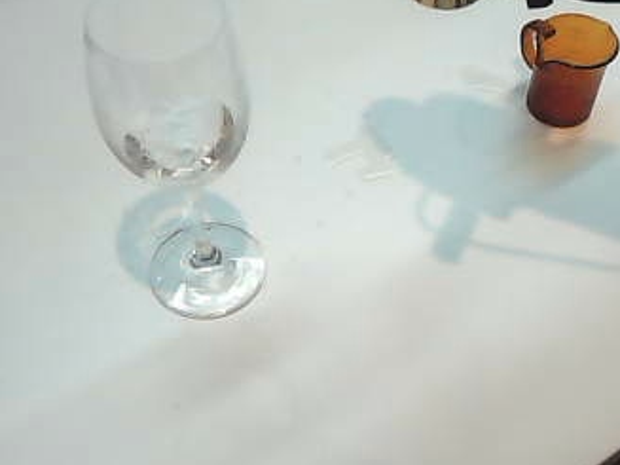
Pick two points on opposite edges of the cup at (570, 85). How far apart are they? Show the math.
Physical size ≈ 8.0 cm
Opposite edges: (570, 14), (570, 126)
Size in the image = 126 - 14 = 112 px
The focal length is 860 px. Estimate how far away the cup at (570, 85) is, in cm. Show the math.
Depth = focal length · physical size / size in the image = 860 · 8.0 / 112 = 61.4 cm
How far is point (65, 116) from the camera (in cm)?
63.6
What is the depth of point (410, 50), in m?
0.692
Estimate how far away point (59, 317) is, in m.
0.537
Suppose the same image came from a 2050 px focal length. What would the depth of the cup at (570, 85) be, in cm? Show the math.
Depth = focal length · physical size / size in the image = 2050 · 8.0 / 112 = 146.4 cm
